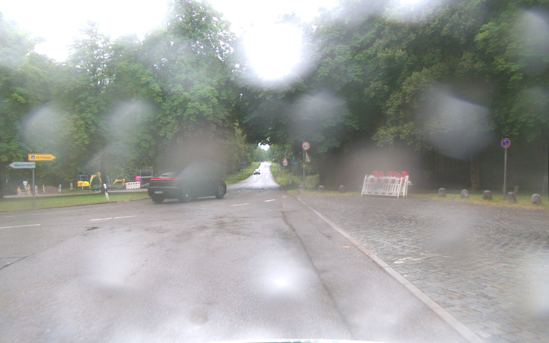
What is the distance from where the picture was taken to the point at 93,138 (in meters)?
34.4

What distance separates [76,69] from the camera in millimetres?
34185

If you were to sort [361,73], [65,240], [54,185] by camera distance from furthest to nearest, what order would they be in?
[54,185] > [361,73] > [65,240]

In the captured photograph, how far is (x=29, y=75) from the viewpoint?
30.1 metres

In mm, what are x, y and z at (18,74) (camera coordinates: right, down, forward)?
(-17022, -5861, 30115)

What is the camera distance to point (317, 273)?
21.8 feet

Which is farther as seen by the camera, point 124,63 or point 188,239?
point 124,63

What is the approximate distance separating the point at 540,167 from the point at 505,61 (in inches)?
528

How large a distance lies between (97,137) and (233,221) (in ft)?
81.3

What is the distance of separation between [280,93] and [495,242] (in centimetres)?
2457

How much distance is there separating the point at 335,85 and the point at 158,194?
17.5 m

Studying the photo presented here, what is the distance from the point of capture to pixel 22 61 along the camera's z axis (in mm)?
30183

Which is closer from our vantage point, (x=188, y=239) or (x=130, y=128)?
(x=188, y=239)

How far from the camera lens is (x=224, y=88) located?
121 ft

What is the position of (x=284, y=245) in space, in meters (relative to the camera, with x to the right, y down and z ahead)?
(0.10, 1.42, 9.00)

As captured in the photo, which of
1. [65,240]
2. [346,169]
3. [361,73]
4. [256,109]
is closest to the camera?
[65,240]

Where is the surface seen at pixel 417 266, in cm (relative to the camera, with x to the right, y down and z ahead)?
(206, 140, 689)

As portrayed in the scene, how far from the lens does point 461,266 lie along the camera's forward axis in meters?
6.93

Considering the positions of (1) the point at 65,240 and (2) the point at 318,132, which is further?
(2) the point at 318,132

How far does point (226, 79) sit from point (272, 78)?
4.66 meters

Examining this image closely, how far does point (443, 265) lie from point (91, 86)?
106ft

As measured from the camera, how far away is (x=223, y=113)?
119 ft

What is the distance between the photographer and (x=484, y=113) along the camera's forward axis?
29.3m
